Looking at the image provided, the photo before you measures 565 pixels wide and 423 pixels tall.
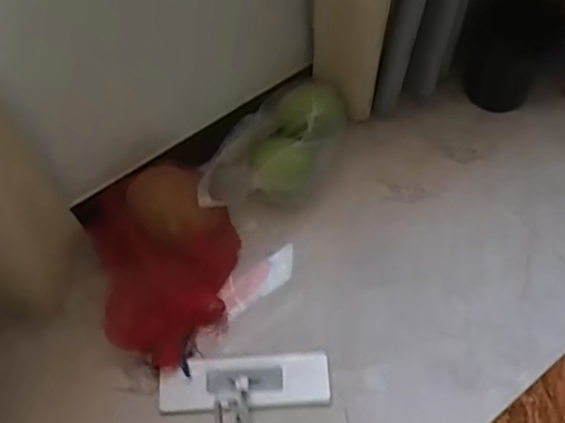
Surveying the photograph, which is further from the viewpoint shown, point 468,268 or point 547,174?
point 547,174

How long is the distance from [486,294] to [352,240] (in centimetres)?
32.5

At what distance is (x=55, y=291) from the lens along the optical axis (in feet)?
4.32

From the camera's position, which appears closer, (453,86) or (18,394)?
(18,394)

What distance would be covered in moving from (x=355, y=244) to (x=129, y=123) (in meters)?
0.58

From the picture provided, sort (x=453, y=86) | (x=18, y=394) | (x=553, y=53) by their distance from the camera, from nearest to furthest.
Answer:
(x=18, y=394), (x=553, y=53), (x=453, y=86)

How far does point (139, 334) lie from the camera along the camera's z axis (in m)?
1.30

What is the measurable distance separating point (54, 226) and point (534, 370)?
3.518ft

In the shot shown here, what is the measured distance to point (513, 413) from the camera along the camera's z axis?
124.9 cm

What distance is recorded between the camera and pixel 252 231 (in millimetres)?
1408

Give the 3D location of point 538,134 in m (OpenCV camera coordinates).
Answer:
(0.673, -0.202, 1.578)

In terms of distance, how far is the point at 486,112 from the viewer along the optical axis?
1.58 meters

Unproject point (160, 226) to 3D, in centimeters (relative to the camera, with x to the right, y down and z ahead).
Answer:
(-27.1, 3.4, 134.8)

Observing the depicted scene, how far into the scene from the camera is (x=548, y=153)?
1.56m

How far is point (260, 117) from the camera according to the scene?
149.5 centimetres

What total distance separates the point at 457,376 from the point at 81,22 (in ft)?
3.37

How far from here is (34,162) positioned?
46.41 inches

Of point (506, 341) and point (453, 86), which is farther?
point (453, 86)

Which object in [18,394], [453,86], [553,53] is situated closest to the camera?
[18,394]

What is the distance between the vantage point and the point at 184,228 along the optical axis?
1360 millimetres

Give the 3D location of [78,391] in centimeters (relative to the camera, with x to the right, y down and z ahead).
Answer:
(-42.9, 38.0, 127.7)

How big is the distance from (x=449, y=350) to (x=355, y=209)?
381 mm

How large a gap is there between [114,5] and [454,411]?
105.4 cm
